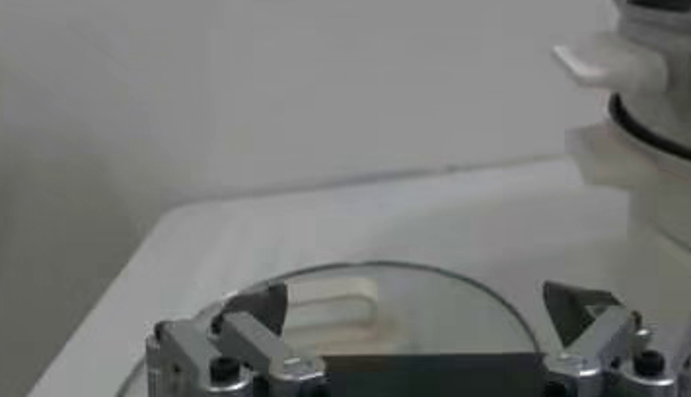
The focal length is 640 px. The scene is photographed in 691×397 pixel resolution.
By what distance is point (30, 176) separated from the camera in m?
0.761

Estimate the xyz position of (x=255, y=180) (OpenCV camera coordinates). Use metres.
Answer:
(-0.103, -0.022, 0.753)

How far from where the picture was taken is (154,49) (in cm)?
69.8

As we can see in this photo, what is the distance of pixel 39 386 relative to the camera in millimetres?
508

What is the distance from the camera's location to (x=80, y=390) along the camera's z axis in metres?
0.491

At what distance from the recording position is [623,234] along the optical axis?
550 millimetres

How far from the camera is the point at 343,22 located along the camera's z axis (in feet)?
2.225

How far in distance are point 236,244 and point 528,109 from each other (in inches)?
13.77

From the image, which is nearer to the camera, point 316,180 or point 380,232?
point 380,232

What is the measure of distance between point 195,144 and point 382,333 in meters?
0.394

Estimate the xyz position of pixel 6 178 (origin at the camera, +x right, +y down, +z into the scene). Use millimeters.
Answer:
(-393, -25, 763)

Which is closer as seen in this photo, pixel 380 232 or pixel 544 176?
pixel 380 232

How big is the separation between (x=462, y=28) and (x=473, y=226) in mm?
220

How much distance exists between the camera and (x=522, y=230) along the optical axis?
58.7 cm

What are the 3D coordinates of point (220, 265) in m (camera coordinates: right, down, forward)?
(-0.117, 0.062, 0.621)

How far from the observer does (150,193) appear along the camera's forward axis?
765mm

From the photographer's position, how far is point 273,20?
68.0 centimetres

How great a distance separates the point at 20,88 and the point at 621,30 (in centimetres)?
63.5

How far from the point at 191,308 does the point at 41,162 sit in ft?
1.049

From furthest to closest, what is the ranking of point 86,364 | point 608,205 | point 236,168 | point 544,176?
point 236,168, point 544,176, point 608,205, point 86,364

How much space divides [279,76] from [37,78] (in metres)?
0.267

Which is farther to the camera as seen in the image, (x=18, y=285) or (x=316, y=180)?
(x=18, y=285)

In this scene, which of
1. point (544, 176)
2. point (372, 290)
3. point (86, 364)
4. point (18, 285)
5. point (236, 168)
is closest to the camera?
point (372, 290)
